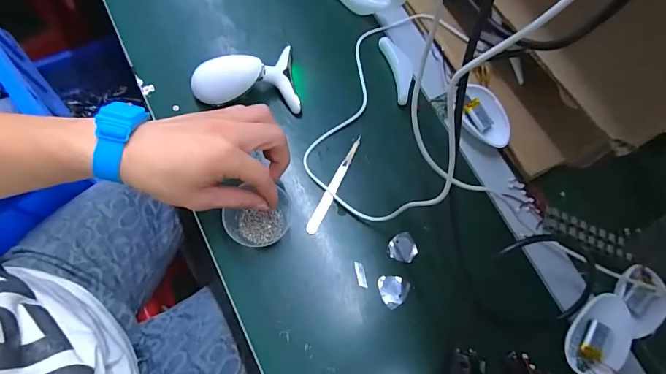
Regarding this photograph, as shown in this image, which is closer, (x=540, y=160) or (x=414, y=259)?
(x=414, y=259)

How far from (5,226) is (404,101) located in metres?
0.533

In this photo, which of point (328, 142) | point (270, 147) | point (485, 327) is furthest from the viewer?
point (328, 142)

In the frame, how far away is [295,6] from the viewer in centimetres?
54.5

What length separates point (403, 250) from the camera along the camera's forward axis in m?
0.431

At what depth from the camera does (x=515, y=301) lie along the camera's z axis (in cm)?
41.9

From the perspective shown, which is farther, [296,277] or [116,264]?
[116,264]

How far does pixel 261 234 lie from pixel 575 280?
0.329 metres

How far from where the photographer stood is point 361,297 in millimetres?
414

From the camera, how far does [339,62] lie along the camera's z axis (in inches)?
20.63

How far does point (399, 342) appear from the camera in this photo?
40.3 cm

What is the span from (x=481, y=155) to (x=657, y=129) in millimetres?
170

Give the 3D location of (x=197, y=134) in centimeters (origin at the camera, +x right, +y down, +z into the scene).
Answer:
(-10.9, -4.2, 32.6)

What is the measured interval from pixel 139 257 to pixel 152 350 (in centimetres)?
13.5

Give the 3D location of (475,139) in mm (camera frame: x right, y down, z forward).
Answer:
(166, -56, 472)

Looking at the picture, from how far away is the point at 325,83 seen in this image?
1.678ft

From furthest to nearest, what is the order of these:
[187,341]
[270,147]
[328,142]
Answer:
[187,341], [328,142], [270,147]

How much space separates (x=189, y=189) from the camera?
1.075 feet

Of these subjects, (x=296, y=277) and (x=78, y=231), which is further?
(x=78, y=231)

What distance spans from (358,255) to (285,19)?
330mm

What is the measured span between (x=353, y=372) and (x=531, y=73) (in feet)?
1.279

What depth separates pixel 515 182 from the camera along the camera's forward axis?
46.6 centimetres

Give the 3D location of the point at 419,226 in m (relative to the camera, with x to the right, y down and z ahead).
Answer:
(0.094, 0.043, 0.440)
